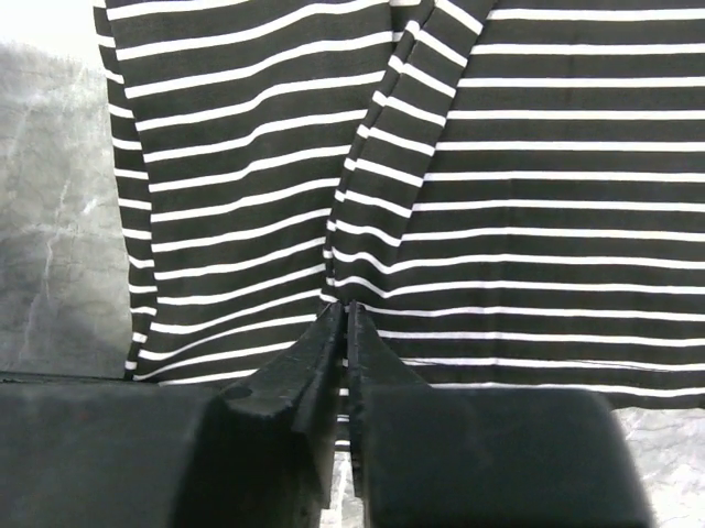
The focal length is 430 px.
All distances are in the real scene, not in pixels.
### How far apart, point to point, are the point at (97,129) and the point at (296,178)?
approximately 0.065 metres

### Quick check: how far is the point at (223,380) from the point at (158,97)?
approximately 0.096 metres

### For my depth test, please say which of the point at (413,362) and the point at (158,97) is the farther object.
the point at (413,362)

